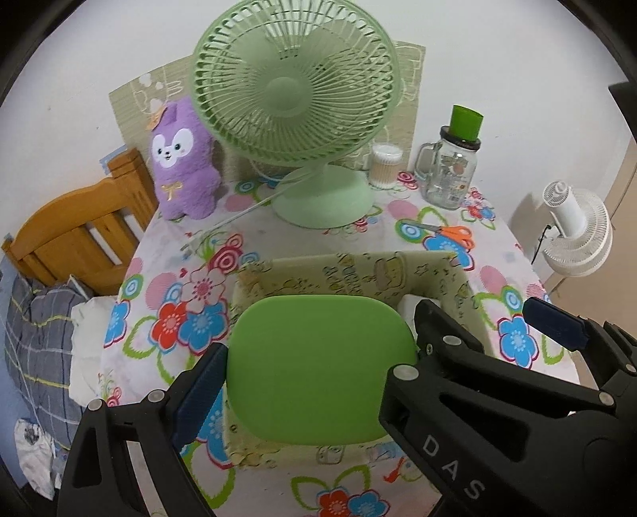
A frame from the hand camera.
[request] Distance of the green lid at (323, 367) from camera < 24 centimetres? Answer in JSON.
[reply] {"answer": true}
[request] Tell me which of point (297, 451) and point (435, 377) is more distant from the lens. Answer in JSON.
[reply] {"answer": "point (297, 451)"}
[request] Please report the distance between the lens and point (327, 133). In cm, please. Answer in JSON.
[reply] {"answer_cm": 21.4}
